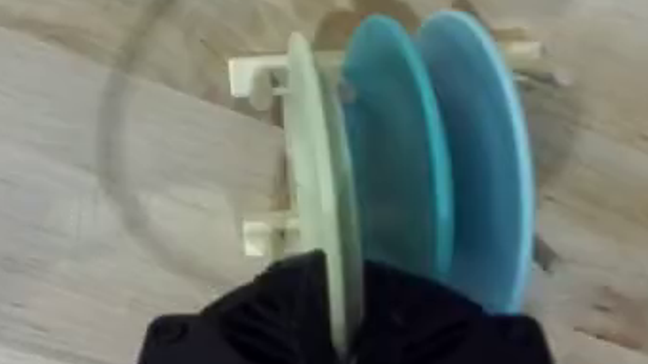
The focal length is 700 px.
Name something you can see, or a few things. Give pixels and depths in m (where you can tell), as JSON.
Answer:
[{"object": "small wooden dish rack", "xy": [260, 233], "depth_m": 0.294}, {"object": "pale cream plate", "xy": [324, 157]}]

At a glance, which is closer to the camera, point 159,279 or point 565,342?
point 159,279

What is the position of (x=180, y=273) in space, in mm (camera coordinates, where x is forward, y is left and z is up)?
(311, 64, -41)

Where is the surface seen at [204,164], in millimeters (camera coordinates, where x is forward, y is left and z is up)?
(299, 51, 7)

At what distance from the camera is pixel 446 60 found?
0.227 m

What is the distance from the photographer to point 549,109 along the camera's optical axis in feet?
1.001

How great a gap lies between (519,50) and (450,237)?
117mm

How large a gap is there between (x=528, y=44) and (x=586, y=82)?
0.109ft

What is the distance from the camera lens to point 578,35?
298mm

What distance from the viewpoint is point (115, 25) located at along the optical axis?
283mm

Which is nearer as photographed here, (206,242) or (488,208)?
(488,208)

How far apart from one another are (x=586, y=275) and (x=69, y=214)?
0.776ft

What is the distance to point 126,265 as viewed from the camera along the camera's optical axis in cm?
30.8

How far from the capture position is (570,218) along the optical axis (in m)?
0.319

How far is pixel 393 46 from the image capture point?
0.733ft

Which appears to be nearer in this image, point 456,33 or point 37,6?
point 456,33

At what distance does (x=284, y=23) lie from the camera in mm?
287

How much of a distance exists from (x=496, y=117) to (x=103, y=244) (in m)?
0.181
